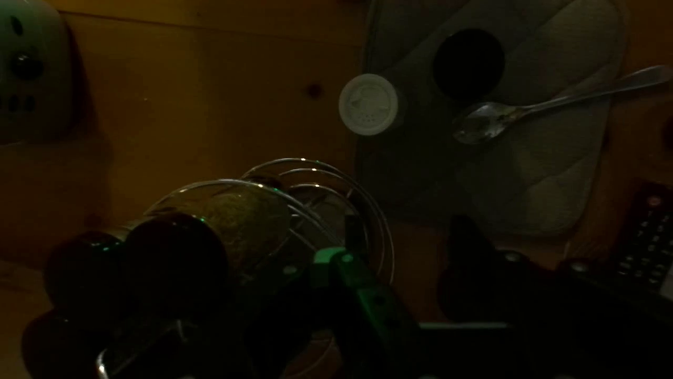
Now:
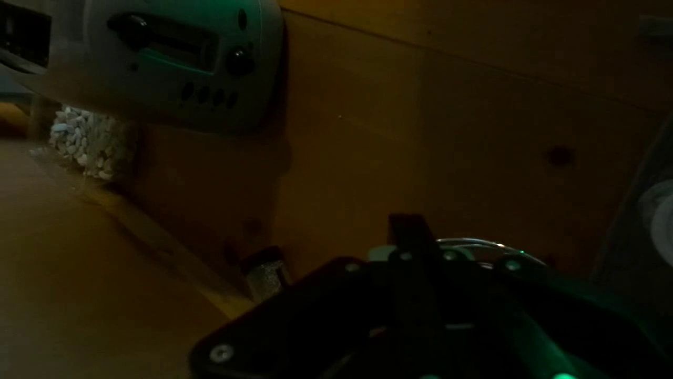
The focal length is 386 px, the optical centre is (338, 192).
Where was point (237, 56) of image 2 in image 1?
[22, 60]
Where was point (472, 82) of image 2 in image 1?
[241, 49]
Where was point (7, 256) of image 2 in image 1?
out of view
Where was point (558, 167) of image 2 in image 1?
[314, 98]
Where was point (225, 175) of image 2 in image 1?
[49, 183]
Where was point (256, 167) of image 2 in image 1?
[80, 166]
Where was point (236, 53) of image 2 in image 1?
[20, 58]
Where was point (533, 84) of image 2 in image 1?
[282, 42]
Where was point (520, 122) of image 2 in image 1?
[282, 72]
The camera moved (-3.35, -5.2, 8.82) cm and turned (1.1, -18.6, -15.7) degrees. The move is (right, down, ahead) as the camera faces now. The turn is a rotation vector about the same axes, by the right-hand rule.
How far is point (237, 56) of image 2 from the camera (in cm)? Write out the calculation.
In image 1: (22, 60)
Lens distortion: small
With the camera's turn undone = (22, 60) rotated by (-1.1, 18.6, 15.7) degrees = (228, 37)
Shift in y = 37 − 56 = -19 px
Pixels from centre = 37 − 192 = -155 px
Depth = (focal length × move down − pixels from centre × move ahead) ÷ shift = (386 × (-5.2) − (-155) × 8.82) ÷ (-19) = (-2007.2 − (-1367.1)) ÷ (-19) = -640.1 ÷ (-19) = 33.7 cm
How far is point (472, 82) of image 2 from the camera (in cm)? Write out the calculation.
In image 1: (241, 49)
Lens distortion: small
With the camera's turn undone = (241, 49) rotated by (-1.1, 18.6, 15.7) degrees = (407, 55)
Shift in x = 407 − 472 = -65 px
Pixels from centre = 407 − 338 = 69 px
Depth = (focal length × move right − pixels from centre × move ahead) ÷ shift = (386 × (-3.35) − 69 × 8.82) ÷ (-65) = (-1293.1 − 608.58) ÷ (-65) = -1901.68 ÷ (-65) = 29.3 cm
